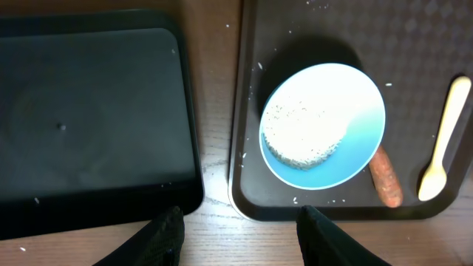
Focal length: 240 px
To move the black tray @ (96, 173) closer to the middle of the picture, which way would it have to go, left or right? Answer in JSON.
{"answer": "right"}
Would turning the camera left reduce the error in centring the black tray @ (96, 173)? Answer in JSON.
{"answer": "yes"}
